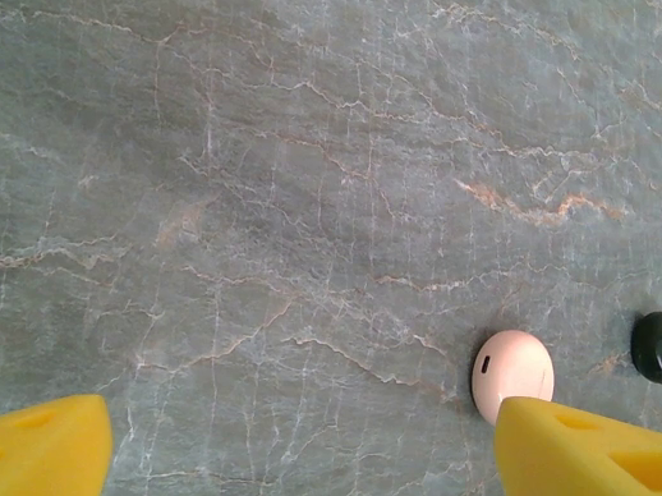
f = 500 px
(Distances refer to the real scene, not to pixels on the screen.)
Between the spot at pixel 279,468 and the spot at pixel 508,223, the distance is 17.3 centimeters.
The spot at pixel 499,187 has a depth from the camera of 27.2 centimeters.
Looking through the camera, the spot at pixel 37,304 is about 13.9 centimeters away.
